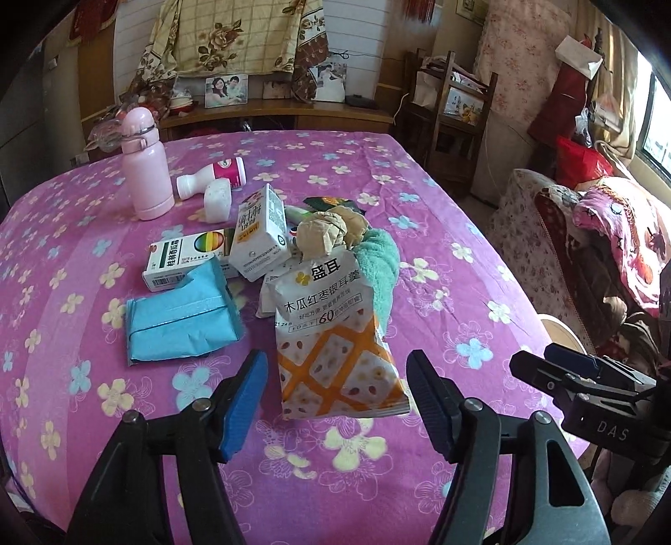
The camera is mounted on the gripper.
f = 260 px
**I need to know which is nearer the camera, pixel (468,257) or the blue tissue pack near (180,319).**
blue tissue pack near (180,319)

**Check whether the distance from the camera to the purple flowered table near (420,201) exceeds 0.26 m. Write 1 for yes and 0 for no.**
1

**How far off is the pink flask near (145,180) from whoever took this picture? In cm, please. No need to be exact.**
26

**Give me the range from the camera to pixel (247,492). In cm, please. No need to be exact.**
13

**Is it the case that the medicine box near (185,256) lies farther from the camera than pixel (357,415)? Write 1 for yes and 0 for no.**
1

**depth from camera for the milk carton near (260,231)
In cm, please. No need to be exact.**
21

